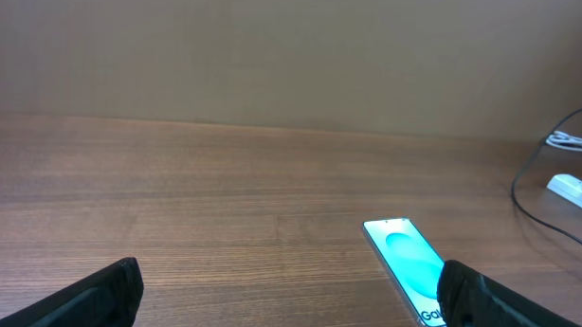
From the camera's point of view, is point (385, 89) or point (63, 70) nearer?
point (63, 70)

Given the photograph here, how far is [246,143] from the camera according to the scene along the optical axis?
55.1cm

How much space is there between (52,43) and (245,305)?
519 mm

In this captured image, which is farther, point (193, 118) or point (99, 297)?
point (193, 118)

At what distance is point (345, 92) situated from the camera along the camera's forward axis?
61.7 centimetres

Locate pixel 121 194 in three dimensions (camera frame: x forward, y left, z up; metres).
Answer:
(0.385, 0.212, -0.039)

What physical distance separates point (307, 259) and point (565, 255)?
0.35 metres

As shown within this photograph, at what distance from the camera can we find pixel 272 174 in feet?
1.54

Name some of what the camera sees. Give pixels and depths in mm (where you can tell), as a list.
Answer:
- cord [572, 139]
- phone [408, 260]: 337 mm
- socket [572, 188]: 511 mm

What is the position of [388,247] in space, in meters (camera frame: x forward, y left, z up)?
(0.352, -0.112, -0.097)

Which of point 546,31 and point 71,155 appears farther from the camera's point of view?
point 546,31

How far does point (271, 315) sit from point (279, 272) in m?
0.05

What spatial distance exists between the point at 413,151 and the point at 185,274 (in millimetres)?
493

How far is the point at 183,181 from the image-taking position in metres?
0.43

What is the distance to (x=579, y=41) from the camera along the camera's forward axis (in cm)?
64.0

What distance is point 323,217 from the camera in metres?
0.40

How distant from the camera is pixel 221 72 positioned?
1.833ft

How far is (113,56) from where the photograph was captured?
20.42 inches
